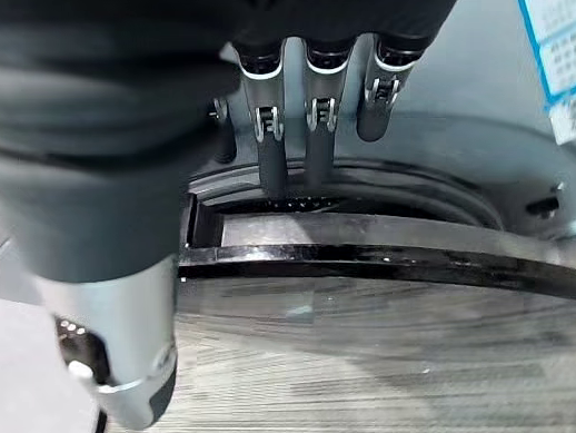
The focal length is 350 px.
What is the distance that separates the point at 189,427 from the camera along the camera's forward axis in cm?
95.0

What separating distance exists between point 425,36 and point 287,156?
0.333ft

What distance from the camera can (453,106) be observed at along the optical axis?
0.163 metres

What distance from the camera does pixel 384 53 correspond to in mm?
110

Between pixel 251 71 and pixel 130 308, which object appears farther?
pixel 251 71

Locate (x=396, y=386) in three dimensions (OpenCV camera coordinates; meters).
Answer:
(0.187, 0.294, 0.604)

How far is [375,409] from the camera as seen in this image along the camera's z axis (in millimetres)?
619

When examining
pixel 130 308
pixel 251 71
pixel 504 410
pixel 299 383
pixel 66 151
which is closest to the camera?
pixel 66 151

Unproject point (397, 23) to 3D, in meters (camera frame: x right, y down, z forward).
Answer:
(0.025, -0.045, 0.083)

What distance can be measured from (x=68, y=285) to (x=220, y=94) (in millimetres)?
45

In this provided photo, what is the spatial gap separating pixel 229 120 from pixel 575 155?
0.178m

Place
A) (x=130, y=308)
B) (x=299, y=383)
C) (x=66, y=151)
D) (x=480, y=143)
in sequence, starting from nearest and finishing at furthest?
(x=66, y=151), (x=130, y=308), (x=480, y=143), (x=299, y=383)

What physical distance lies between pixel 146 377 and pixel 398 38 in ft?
0.359

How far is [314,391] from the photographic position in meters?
0.719

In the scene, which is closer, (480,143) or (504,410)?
(480,143)

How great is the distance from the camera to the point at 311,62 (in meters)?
0.121

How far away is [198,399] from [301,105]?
101.1cm

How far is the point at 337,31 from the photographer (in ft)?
0.264

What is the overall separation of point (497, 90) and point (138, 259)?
161 mm

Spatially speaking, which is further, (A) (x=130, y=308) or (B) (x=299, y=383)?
(B) (x=299, y=383)

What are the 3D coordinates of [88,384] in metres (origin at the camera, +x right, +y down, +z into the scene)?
(-0.047, 0.040, 0.082)

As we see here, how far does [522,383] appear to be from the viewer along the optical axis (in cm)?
49.0

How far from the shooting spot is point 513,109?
163 mm
